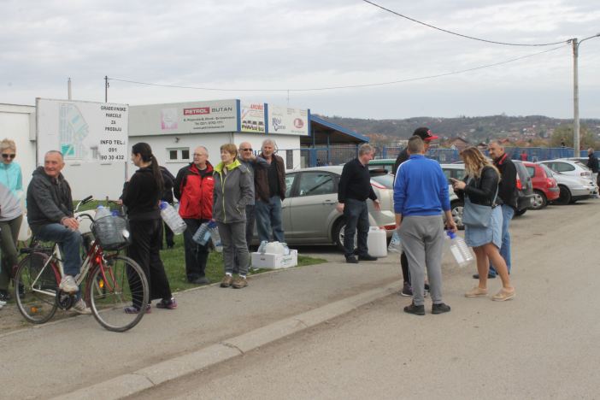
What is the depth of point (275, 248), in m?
10.414
